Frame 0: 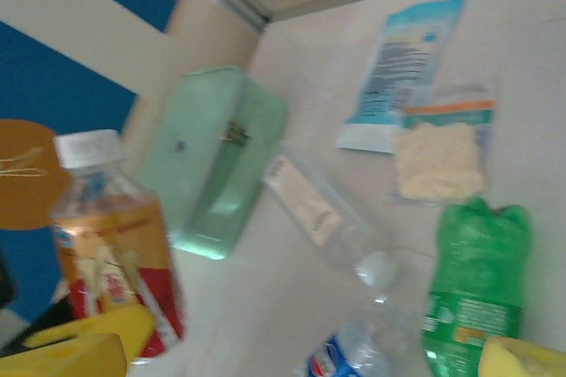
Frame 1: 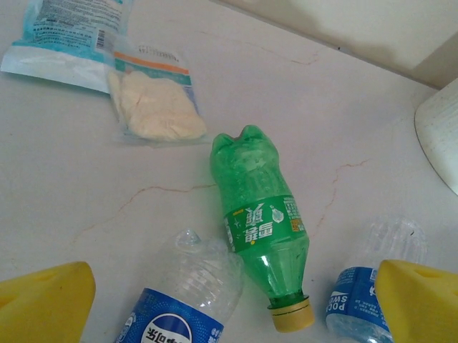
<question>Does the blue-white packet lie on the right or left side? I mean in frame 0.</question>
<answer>right</answer>
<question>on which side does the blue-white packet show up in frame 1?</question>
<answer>left</answer>
